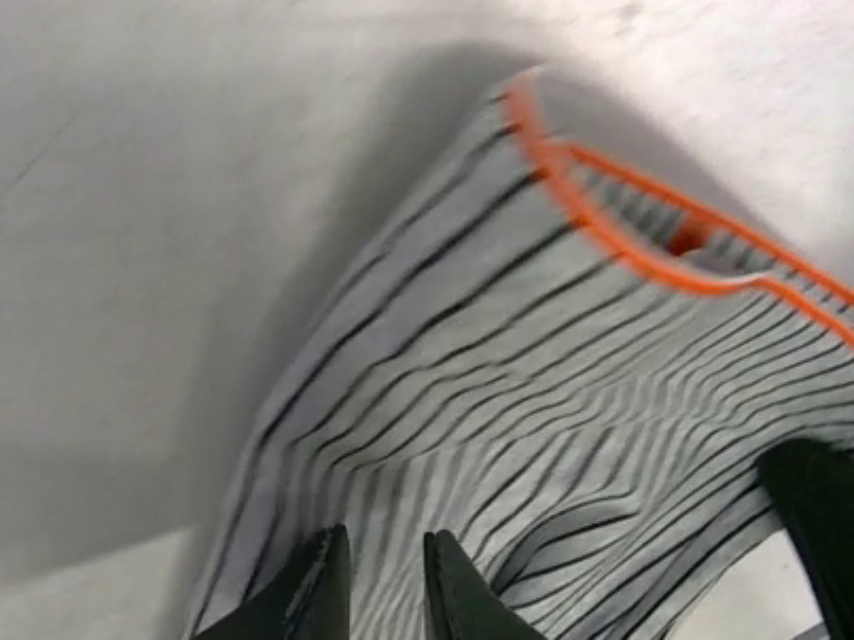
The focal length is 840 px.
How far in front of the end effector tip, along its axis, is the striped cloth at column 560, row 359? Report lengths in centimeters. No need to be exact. 3
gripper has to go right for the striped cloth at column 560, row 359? Yes.
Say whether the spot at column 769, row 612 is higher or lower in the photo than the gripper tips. Lower.
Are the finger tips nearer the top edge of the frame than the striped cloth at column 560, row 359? No.
